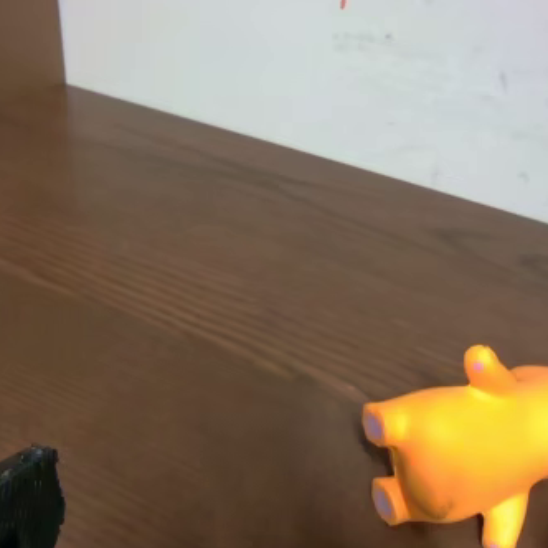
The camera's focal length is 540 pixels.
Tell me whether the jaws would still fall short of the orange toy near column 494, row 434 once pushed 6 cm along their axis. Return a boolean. True
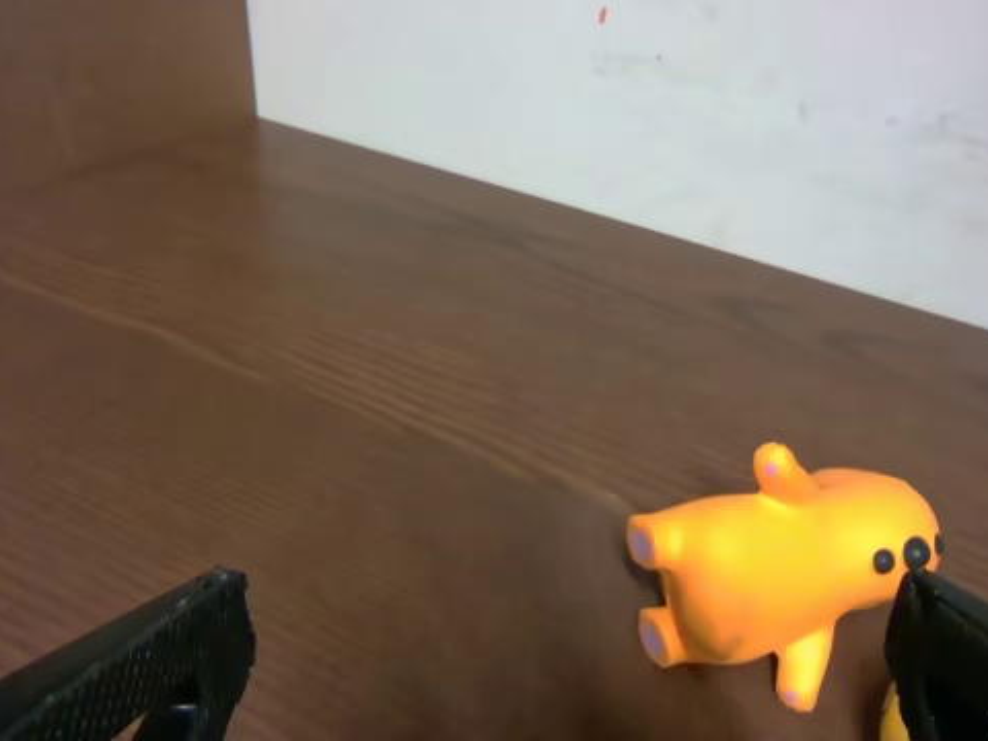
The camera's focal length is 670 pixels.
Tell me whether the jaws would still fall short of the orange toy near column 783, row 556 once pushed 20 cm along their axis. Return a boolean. False
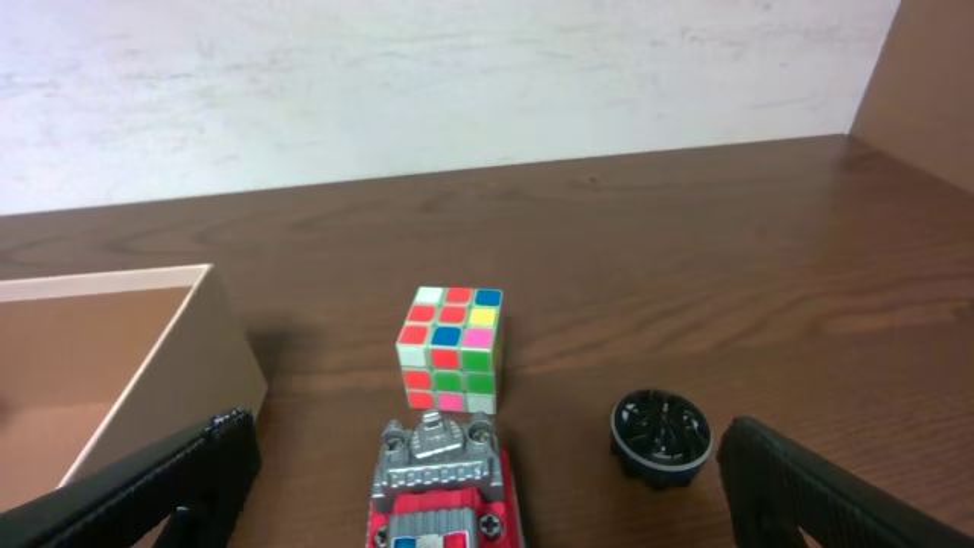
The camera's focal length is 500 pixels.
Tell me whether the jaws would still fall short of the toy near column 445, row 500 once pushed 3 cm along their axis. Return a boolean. True
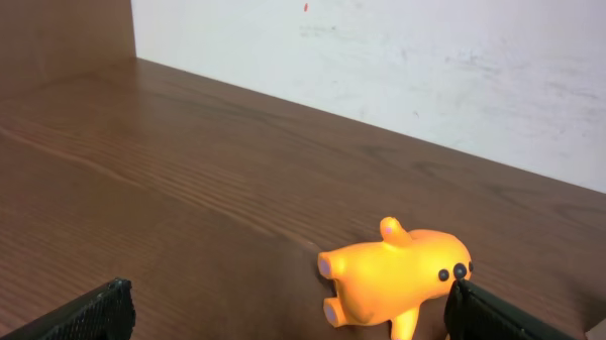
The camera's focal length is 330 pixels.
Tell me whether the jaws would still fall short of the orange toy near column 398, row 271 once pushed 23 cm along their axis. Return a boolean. False
